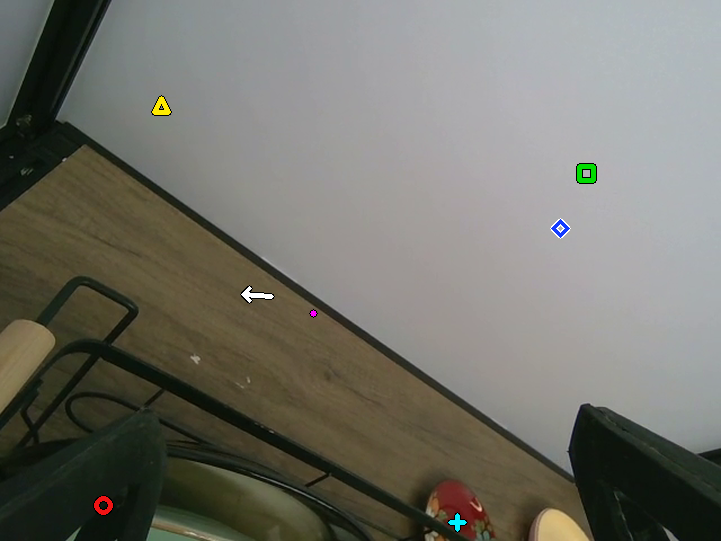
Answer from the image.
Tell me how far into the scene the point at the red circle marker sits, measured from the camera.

Close to 74 millimetres.

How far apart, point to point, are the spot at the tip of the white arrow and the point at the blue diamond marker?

I'd say 398 millimetres.

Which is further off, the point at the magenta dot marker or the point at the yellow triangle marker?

The point at the magenta dot marker, I'd say.

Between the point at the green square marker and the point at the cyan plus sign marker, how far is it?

Best guess: 477 millimetres.

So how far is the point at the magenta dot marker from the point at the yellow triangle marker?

311 millimetres

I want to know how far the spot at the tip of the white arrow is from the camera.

536 millimetres.

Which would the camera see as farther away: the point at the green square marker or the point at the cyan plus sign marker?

The point at the cyan plus sign marker is the more distant one.

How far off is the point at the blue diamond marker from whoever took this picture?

Maybe 545 millimetres.

